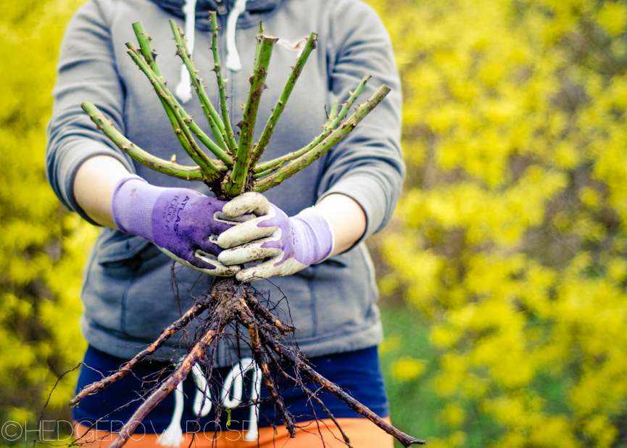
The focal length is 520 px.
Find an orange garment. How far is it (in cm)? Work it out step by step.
Position in the image: (265, 438)
Opposite edges: (78, 440), (389, 436)
Apparent span = sqrt((389 - 78)^2 + (440 - 436)^2) = 311 px
Actual span ≈ 41.9 cm
Depth = focal length * actual span / apparent span = 520 * 41.9 / 311 = 70.1 cm
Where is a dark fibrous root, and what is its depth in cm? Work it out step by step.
Position in the image: (262, 350)
Opposite edges: (85, 388), (422, 440)
Apparent span = sqrt((422 - 85)^2 + (440 - 388)^2) = 341 px
Actual span ≈ 40.5 cm
Depth = focal length * actual span / apparent span = 520 * 40.5 / 341 = 61.8 cm
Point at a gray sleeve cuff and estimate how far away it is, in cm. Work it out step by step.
Position in the image: (72, 167)
Opposite edges: (61, 201), (98, 141)
Apparent span = sqrt((98 - 61)^2 + (201 - 141)^2) = 70 px
Actual span ≈ 9.3 cm
Depth = focal length * actual span / apparent span = 520 * 9.3 / 70 = 69.1 cm
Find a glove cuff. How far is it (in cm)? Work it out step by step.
Position in the image: (134, 206)
Opposite edges: (133, 175), (135, 234)
Apparent span = sqrt((135 - 133)^2 + (234 - 175)^2) = 59 px
Actual span ≈ 7.3 cm
Depth = focal length * actual span / apparent span = 520 * 7.3 / 59 = 64.3 cm
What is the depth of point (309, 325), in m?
0.734
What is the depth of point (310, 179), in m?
0.769
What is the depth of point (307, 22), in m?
0.794
